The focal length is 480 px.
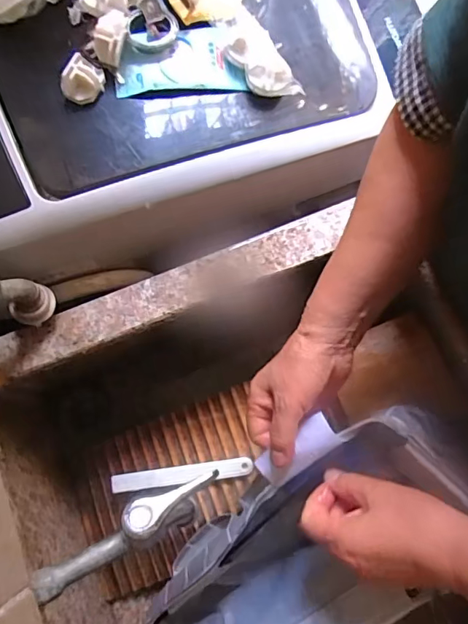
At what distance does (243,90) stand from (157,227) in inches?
5.58

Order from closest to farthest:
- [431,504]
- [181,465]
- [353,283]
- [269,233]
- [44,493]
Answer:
1. [431,504]
2. [353,283]
3. [269,233]
4. [44,493]
5. [181,465]

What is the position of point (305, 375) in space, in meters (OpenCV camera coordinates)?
(0.057, 0.052, 0.389)

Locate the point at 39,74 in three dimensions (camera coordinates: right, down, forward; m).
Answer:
(-0.167, -0.203, 0.412)

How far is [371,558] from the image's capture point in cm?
33.9

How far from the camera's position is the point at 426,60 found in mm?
304

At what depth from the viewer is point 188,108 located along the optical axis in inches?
16.07

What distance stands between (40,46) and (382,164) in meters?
0.310

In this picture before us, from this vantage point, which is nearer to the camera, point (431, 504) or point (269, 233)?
point (431, 504)

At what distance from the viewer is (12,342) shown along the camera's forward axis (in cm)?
44.1

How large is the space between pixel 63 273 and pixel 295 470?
0.933ft

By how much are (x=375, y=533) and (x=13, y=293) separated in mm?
326

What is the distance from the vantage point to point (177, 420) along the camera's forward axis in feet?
1.901

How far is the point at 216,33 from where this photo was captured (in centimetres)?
41.9

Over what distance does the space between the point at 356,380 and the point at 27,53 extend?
1.484ft

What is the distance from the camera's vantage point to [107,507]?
1.993 feet

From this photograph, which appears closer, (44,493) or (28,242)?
(28,242)

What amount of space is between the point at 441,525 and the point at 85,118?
0.412 meters

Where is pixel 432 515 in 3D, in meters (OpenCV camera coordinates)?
(0.137, 0.140, 0.331)

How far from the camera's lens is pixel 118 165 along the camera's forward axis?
400 mm

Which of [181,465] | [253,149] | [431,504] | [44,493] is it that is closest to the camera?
[431,504]

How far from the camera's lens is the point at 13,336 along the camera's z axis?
442 millimetres

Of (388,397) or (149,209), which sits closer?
(149,209)
